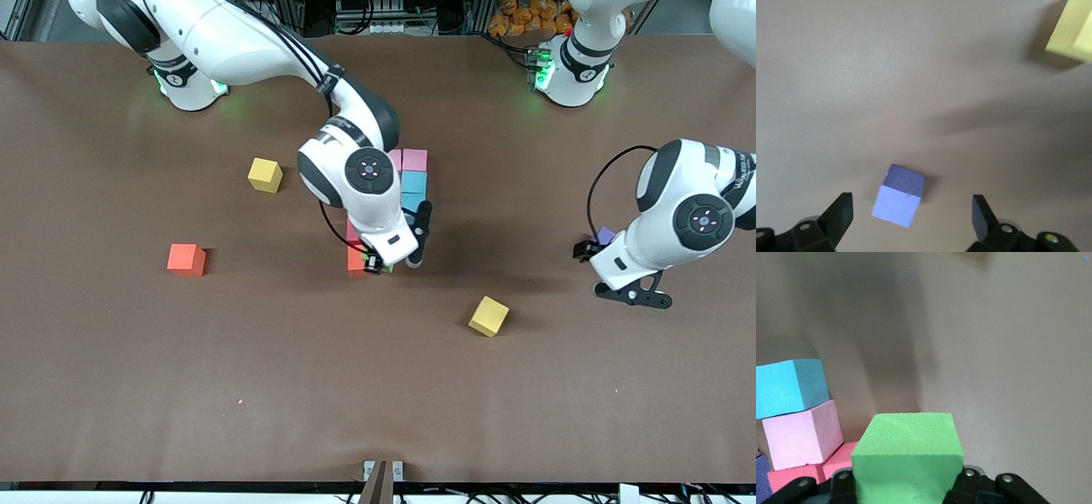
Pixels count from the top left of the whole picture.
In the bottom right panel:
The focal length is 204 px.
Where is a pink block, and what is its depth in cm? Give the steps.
Position in the image: (801, 435)
Edges: (798, 412), (811, 464)
Span in pixels = √((811 - 798)² + (464 - 412)²) = 54 px
Actual span ≈ 6.2 cm
Depth = focal length × actual span / span in pixels = 204 × 6.2 / 54 = 23.4 cm
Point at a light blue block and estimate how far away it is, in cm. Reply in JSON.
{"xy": [790, 388], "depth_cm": 22.7}
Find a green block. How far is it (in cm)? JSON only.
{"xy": [906, 460], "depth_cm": 10.4}
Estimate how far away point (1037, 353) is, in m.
0.276
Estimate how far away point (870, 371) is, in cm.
28.3
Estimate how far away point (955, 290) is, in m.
0.270
